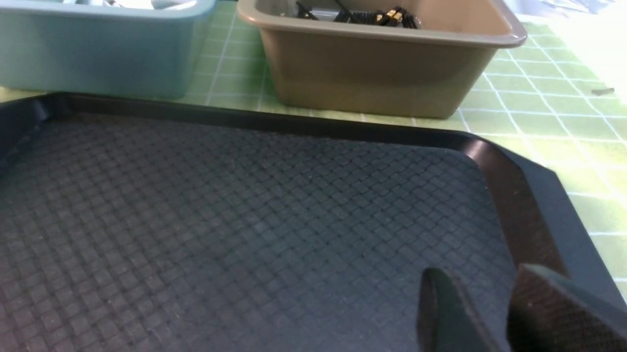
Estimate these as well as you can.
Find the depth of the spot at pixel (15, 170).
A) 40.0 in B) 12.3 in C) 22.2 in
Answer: B)
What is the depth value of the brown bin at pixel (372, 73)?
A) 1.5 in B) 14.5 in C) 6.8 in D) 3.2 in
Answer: B)
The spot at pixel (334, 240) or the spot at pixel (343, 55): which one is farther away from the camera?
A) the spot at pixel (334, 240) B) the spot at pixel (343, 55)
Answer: B)
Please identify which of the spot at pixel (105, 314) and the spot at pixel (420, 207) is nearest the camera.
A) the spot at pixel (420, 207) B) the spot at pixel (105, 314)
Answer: B)
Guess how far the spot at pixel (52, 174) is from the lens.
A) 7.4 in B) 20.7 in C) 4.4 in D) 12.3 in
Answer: D)
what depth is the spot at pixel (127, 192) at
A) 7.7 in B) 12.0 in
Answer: B)
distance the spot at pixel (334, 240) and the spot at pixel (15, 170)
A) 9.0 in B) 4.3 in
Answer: A)
